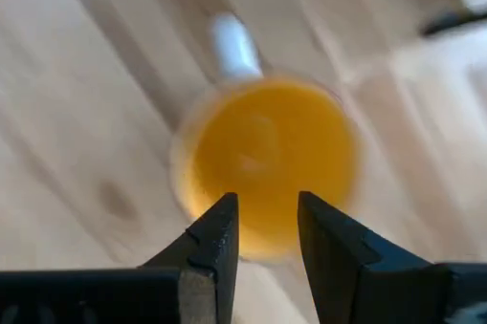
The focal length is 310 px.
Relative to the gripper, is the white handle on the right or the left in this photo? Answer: Left
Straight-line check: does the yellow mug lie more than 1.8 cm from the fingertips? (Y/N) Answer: Y
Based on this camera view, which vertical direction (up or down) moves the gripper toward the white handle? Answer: Up
